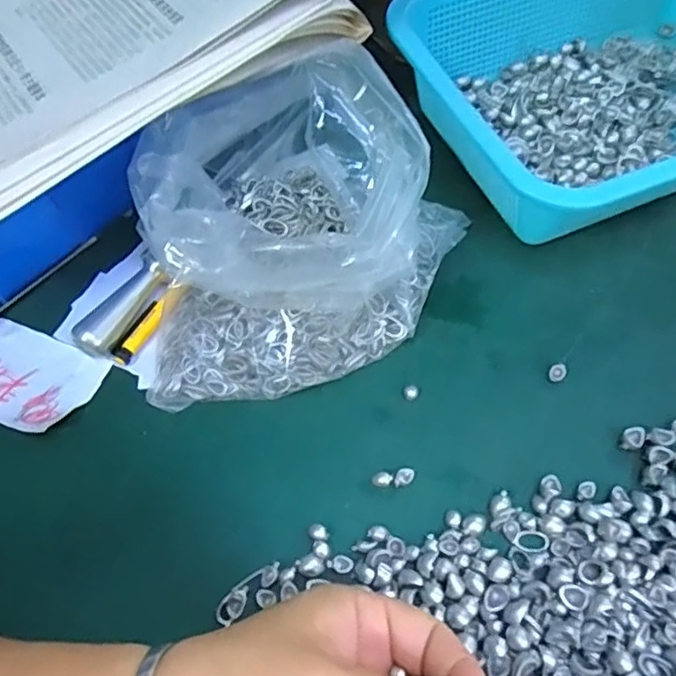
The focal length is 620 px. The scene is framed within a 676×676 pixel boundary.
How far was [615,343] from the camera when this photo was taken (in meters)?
0.348

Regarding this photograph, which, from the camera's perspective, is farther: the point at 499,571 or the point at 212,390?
the point at 212,390

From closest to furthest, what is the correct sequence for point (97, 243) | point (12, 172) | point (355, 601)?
point (355, 601) → point (12, 172) → point (97, 243)

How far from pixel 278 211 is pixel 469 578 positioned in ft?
0.676

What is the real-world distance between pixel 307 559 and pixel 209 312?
0.139 m

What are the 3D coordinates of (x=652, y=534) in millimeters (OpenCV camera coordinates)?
(145, 91, 290)

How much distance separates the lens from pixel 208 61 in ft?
0.963

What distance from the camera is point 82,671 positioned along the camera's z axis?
0.702 feet

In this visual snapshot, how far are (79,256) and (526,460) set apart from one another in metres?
0.282

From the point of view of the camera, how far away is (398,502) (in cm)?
30.7

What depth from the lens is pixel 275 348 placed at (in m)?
0.328

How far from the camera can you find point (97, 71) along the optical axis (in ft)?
0.951

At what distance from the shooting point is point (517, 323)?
0.354 metres

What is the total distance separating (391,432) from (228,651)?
14.2 centimetres

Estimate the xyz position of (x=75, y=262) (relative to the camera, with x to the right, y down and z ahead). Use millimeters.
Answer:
(-159, -45, 375)

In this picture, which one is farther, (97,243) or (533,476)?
(97,243)

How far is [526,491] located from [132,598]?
19.3 centimetres

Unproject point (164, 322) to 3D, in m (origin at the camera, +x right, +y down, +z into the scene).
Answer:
(-0.097, -0.009, 0.346)

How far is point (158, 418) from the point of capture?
0.327 meters

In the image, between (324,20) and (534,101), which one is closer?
(324,20)

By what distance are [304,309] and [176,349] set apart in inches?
2.83

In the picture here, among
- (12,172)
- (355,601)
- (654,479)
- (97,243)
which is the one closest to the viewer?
(355,601)

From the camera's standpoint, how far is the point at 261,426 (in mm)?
327
